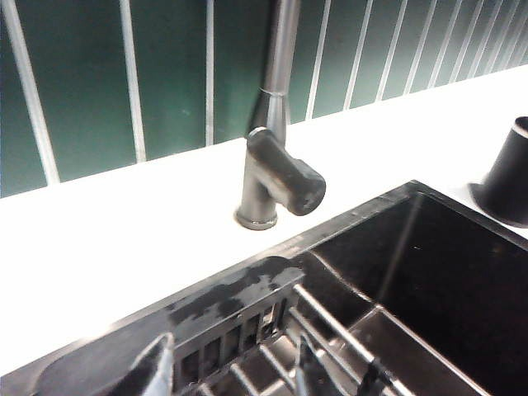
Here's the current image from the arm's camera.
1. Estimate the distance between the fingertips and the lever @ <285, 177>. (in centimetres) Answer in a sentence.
Measured from the fingertips, the lever @ <285, 177> is 20.7 centimetres away.
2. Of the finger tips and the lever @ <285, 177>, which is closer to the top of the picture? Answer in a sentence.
The lever @ <285, 177> is closer to the top edge than the finger tips.
